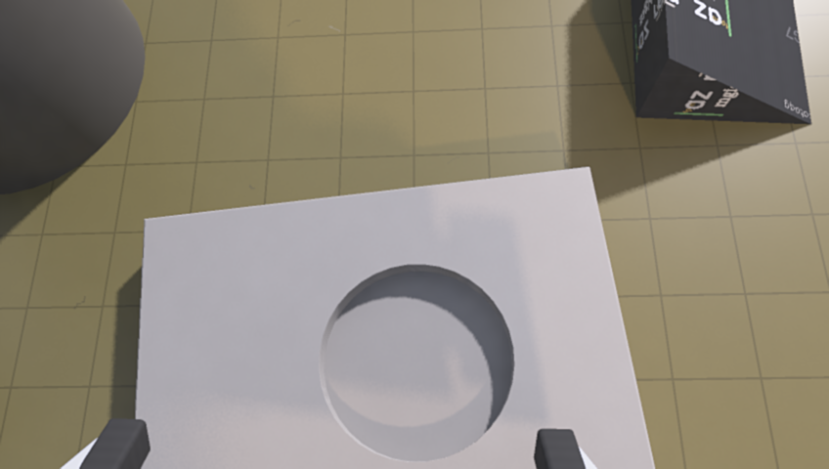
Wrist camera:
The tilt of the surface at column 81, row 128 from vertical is 0°.
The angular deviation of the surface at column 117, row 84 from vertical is 0°.
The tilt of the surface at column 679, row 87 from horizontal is 90°.
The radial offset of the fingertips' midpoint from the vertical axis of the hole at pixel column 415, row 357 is 0.022 m.
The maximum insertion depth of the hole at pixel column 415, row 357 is 0.006 m.
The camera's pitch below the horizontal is 70°.
